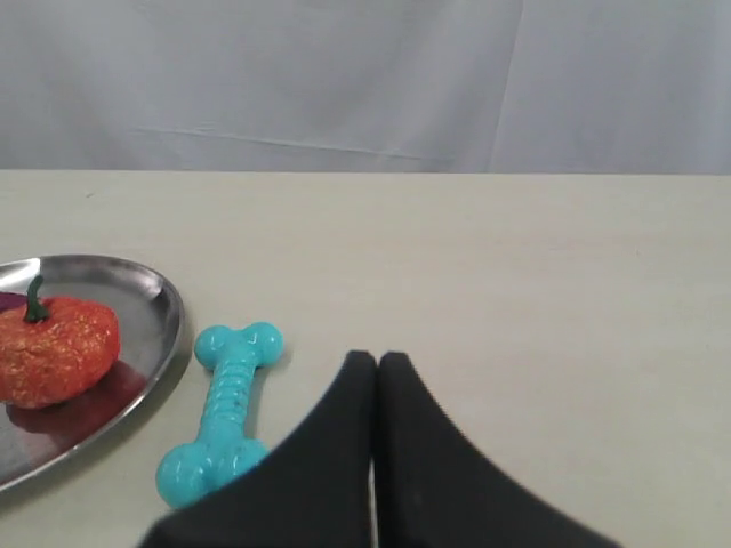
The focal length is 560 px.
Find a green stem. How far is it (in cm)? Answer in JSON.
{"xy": [37, 313], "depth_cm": 36.1}
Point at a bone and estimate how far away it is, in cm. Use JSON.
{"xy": [199, 467], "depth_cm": 30.0}
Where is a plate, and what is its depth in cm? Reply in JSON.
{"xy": [39, 438], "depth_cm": 34.5}
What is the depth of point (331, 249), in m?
0.534
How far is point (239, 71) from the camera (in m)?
0.978
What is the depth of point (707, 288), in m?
0.463
